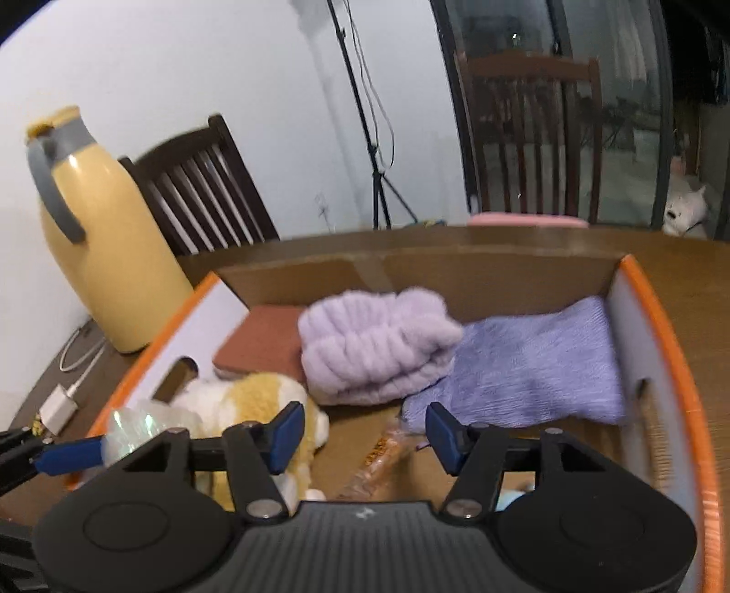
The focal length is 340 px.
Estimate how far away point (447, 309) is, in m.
0.247
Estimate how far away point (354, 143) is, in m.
1.554
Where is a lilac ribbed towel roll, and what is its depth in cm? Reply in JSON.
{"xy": [379, 347], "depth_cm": 19.7}
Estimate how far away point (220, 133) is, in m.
0.790
